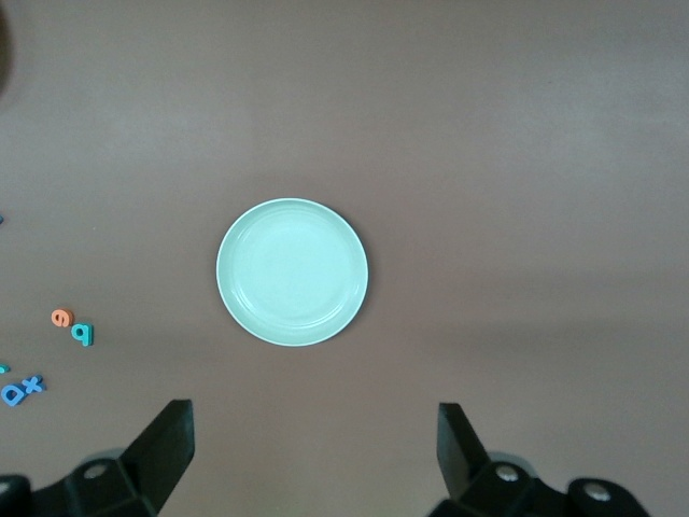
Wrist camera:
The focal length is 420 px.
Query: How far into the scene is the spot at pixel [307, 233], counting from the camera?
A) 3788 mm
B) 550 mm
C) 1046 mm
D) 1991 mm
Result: B) 550 mm
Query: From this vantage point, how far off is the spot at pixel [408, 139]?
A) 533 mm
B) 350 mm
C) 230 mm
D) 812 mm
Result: A) 533 mm
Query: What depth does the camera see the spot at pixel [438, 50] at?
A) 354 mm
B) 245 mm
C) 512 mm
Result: C) 512 mm
